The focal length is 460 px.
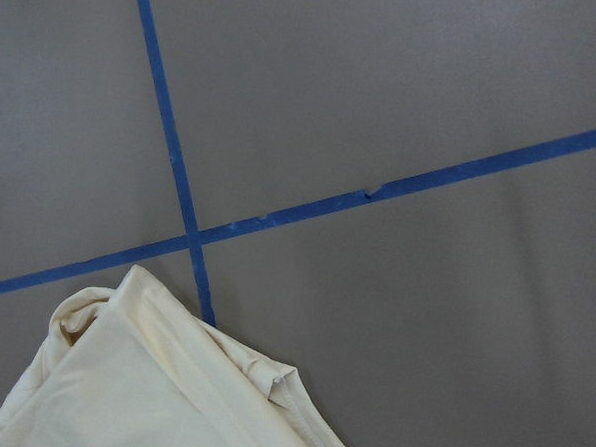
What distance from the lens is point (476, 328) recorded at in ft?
0.898

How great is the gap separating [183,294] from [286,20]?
0.203 meters

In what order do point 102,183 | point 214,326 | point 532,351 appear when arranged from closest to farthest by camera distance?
point 532,351 < point 214,326 < point 102,183

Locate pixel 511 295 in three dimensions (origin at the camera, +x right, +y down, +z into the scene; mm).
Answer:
(124, 42, 270)

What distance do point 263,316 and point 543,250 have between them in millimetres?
176

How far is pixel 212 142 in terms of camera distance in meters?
0.325

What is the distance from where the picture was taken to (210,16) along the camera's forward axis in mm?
330

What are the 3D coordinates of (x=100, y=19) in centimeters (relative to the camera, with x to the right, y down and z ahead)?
(-15.3, -15.8, 35.7)

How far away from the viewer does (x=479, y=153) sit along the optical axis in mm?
276

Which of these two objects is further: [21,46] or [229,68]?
[21,46]

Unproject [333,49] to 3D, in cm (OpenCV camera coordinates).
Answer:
(2.3, -11.3, 30.2)

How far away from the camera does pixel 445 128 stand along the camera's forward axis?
0.923 ft

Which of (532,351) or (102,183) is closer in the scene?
(532,351)

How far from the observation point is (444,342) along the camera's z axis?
0.278 meters

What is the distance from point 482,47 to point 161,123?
0.221 metres

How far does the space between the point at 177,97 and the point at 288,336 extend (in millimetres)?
188

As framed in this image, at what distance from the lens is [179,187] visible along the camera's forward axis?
0.331m

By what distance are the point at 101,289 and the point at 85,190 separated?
0.079m

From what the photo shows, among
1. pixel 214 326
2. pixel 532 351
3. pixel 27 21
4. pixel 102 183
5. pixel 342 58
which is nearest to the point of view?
pixel 532 351

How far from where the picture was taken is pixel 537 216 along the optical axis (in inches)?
10.52

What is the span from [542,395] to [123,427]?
281 mm

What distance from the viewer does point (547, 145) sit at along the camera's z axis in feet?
0.876

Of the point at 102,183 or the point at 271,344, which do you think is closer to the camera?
the point at 271,344
